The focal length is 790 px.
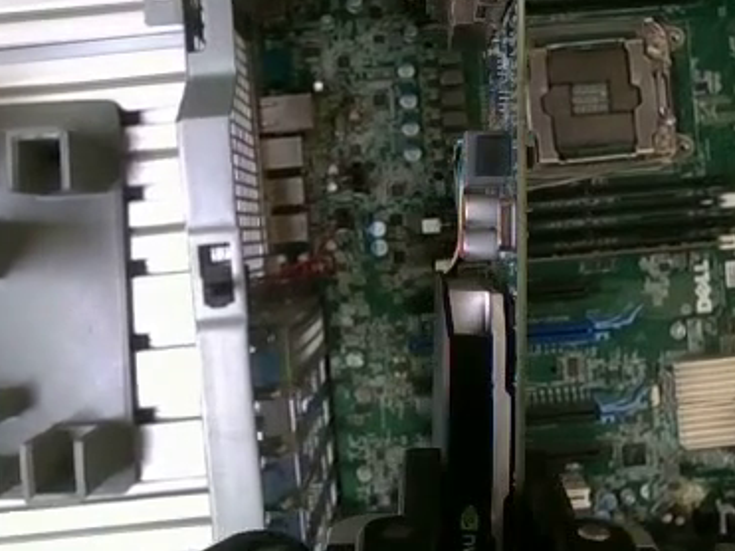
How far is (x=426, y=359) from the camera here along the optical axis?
0.396 meters

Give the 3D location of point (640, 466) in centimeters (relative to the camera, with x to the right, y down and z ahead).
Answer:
(13.9, 9.7, 39.3)

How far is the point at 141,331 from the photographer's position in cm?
42.6

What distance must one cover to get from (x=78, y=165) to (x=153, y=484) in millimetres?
172

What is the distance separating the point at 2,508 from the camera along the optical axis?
437 mm

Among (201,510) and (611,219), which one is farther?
(201,510)

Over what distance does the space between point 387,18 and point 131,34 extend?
13.8 centimetres

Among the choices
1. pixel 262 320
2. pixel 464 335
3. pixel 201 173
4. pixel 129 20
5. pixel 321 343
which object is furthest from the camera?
pixel 129 20

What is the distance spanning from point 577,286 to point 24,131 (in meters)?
0.279

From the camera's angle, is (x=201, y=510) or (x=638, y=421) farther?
(x=201, y=510)

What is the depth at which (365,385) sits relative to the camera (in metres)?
0.399

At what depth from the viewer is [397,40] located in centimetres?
38.7

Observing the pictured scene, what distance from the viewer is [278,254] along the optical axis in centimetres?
37.4

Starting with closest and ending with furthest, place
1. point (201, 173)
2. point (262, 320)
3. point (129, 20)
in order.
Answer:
point (201, 173) < point (262, 320) < point (129, 20)

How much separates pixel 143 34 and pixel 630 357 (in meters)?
0.305

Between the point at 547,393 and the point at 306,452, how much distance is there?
0.462 ft

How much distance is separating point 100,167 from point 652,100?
283mm

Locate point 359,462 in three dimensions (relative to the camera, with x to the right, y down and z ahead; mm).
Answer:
(-3, 94, 402)

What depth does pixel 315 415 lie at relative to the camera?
0.349 metres

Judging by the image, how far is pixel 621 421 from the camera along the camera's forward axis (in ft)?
1.289

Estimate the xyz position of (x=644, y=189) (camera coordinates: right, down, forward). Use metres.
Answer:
(0.140, -0.043, 0.383)

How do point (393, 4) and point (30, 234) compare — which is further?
point (30, 234)

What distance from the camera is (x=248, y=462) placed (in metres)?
0.253
